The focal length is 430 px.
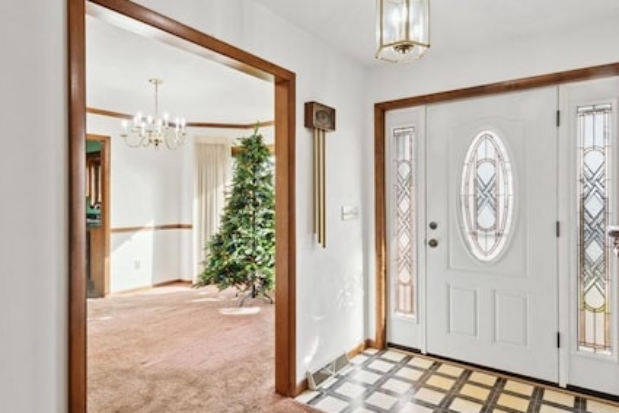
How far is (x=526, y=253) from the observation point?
295cm

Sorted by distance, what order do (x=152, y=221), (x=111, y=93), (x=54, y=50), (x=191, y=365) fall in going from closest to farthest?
(x=54, y=50) → (x=191, y=365) → (x=111, y=93) → (x=152, y=221)

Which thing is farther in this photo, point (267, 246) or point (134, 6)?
point (267, 246)

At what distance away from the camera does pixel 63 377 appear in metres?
1.60

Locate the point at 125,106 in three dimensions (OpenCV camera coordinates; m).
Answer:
(-2.27, -1.24, 5.28)

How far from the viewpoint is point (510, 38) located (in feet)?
9.48

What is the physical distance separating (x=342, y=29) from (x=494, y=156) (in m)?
1.40

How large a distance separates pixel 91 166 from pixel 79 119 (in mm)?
4732

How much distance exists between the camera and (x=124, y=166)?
5.69 m

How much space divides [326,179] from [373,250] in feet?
2.75

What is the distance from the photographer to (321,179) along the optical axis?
2949 millimetres

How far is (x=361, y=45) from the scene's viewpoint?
3.08 m

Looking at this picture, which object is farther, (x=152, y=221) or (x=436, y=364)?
(x=152, y=221)

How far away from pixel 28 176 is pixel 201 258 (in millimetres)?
4918

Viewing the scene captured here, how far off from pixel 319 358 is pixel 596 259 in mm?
1929

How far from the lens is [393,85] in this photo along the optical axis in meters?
3.45

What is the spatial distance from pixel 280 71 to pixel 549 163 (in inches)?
74.4

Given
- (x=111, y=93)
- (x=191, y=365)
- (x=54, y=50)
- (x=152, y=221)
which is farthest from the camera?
(x=152, y=221)

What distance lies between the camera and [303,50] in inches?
112

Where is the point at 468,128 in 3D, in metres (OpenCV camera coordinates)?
(1.18, -0.58, 3.15)

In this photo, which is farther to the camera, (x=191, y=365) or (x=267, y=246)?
(x=267, y=246)

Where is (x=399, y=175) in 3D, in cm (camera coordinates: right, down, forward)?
(75, -26, 351)

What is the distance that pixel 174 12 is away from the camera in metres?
1.98
